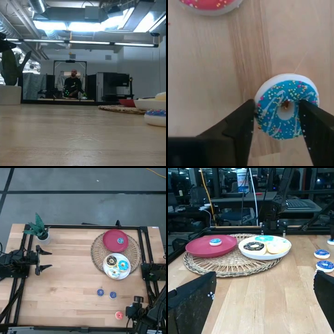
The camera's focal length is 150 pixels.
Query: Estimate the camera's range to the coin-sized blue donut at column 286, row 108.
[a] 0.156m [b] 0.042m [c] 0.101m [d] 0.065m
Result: c
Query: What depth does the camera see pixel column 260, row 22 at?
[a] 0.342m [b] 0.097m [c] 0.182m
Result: b
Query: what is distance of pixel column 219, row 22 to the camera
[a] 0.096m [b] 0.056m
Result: a
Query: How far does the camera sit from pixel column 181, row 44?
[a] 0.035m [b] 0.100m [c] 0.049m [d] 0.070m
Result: b
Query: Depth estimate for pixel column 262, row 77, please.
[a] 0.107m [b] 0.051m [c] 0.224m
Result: a
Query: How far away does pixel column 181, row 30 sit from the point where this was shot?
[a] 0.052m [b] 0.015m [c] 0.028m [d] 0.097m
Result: d
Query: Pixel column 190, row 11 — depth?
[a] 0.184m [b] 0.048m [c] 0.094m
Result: c
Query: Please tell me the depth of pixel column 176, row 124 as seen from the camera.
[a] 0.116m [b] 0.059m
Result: a
